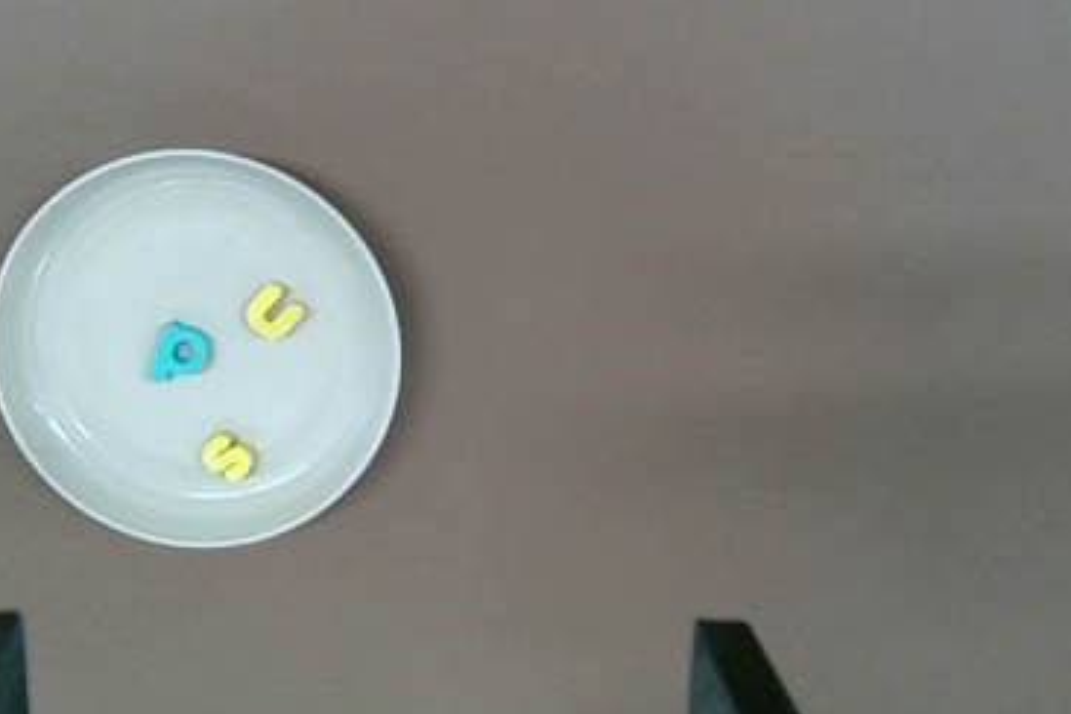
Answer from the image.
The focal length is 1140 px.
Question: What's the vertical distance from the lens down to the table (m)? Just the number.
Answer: 0.544

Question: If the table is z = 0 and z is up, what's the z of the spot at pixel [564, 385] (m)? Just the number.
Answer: 0.000

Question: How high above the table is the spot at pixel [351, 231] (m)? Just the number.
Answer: 0.023

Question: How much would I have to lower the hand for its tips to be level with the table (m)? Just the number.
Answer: 0.394

